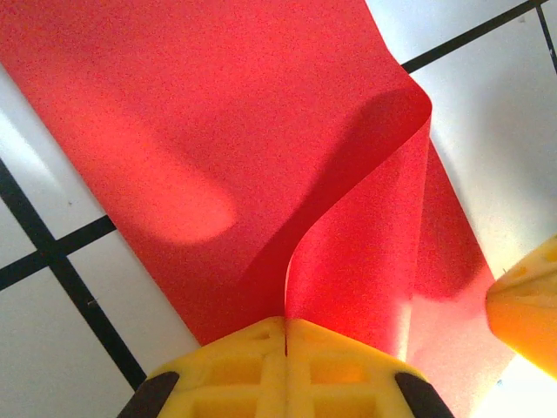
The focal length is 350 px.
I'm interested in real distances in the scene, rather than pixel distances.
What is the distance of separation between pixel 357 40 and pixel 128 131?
0.243ft

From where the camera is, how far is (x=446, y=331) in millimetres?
121

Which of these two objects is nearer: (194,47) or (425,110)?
(194,47)

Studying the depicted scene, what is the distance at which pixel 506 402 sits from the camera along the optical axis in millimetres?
135

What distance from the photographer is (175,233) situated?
3.32 inches

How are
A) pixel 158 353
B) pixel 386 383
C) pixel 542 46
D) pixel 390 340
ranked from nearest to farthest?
pixel 386 383 → pixel 158 353 → pixel 390 340 → pixel 542 46

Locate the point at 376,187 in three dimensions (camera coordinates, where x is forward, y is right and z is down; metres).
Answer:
(0.107, 0.031, -0.007)

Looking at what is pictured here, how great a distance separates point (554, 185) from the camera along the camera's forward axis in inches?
5.87

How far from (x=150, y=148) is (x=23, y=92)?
2.7cm

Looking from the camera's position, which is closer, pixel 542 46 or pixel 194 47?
pixel 194 47

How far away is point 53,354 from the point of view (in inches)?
2.91

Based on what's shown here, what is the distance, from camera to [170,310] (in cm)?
8.4

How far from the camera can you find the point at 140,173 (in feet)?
0.266

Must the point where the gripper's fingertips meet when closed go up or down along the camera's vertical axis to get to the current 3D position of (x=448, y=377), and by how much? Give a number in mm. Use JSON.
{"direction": "down", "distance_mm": 25}

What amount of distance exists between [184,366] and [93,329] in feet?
0.084

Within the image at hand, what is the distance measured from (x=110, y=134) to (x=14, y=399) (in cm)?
6.0

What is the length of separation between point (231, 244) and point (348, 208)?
3.7 cm

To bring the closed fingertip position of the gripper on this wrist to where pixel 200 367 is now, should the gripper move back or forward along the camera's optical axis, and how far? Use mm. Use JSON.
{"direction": "back", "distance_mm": 27}

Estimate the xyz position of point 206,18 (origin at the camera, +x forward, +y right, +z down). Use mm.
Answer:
(88, -18, -49)

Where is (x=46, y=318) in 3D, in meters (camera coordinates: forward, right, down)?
(0.073, -0.050, 0.023)

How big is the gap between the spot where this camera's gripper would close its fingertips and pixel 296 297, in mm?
11

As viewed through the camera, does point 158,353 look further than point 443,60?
No

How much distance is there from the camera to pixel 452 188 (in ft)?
0.405

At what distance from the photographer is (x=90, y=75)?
0.253 feet

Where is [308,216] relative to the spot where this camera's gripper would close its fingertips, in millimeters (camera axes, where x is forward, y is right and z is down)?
(5, 8, -33)

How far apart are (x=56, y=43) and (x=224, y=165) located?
0.045 m

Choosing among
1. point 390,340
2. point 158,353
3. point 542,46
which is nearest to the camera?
point 158,353
